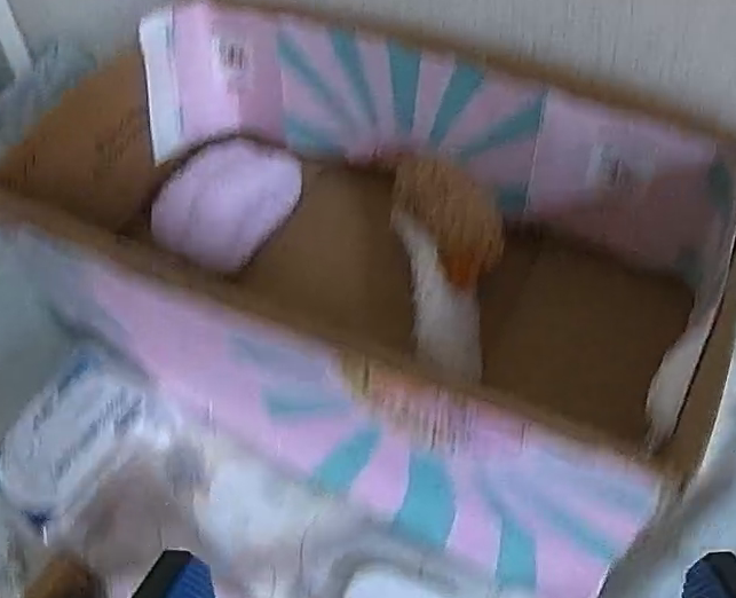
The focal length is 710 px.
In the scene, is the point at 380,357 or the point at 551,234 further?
the point at 551,234

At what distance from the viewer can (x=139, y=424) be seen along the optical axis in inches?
12.86

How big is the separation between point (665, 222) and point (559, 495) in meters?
0.163

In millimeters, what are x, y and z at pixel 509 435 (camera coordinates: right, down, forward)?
(42, 40, 202)

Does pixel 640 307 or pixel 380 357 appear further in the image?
pixel 640 307

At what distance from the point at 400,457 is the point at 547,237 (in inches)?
6.55

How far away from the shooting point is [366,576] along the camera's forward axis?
0.270 metres

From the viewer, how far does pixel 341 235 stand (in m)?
0.378

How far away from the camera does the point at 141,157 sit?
37.8cm

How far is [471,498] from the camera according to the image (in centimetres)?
23.7

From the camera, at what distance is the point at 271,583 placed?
27.8 centimetres

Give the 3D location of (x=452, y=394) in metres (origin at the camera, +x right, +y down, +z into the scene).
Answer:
(0.025, 0.028, 0.203)

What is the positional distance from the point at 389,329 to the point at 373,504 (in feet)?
0.301

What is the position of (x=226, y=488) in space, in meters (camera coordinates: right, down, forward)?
(-0.065, 0.084, 0.306)

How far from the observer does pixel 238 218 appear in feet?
1.176

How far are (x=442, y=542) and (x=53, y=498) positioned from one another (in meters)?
0.184

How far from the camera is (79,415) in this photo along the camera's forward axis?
0.319 meters

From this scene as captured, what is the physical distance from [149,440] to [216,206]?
0.121 meters

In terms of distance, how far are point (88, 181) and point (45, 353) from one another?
0.325 ft

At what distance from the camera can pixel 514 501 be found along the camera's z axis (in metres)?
0.224
